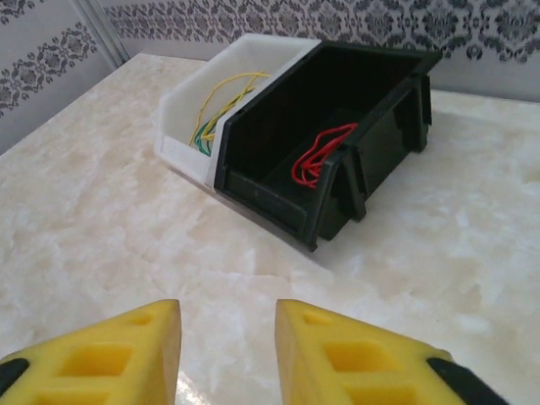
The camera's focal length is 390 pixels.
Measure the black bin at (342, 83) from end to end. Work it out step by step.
Real span ~ 18.1 cm
Endpoints: (256, 212), (398, 50)
Apparent span = sqrt((398 - 256)**2 + (212 - 50)**2) = 215 px
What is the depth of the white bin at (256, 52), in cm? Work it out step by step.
Real span ~ 18.8 cm
Endpoints: (171, 166), (266, 35)
Apparent span = sqrt((266 - 171)**2 + (166 - 35)**2) = 162 px
Distance = focal length * real span / apparent span = 390 * 18.8 / 162 = 45.3 cm
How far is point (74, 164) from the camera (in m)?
0.57
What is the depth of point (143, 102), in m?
0.64
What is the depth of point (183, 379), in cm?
27.1
